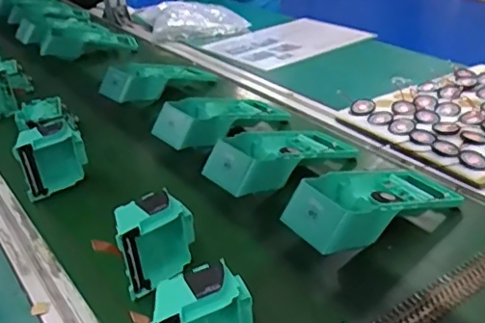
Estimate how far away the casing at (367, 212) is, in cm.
57.2
